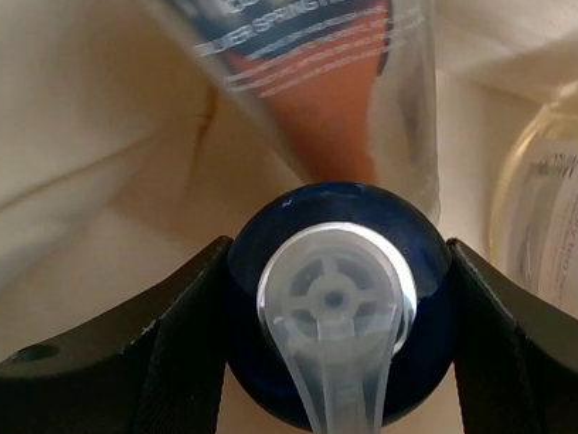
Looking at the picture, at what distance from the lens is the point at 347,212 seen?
122 mm

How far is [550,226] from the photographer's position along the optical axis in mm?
167

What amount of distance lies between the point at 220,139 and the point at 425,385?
0.173 meters

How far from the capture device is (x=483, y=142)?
25.3 centimetres

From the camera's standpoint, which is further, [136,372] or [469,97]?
[469,97]

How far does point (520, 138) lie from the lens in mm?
239

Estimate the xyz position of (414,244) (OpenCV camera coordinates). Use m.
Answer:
(0.028, 0.006, 0.120)

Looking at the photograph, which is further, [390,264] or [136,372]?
[390,264]

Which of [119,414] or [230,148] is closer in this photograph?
[119,414]

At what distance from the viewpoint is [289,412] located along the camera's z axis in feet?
0.387

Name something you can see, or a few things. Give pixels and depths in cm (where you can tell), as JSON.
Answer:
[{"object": "dark blue bottle", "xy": [261, 377], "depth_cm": 11.9}, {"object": "silver-orange conditioner bottle", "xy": [329, 50]}]

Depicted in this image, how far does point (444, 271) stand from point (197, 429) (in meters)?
0.060

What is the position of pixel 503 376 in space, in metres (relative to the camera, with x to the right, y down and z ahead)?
(0.035, 0.026, 0.090)

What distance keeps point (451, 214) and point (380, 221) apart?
0.154 meters

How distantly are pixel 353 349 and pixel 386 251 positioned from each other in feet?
0.068

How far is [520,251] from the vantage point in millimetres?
202

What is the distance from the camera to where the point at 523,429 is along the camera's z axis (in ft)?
0.263

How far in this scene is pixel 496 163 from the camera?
251mm
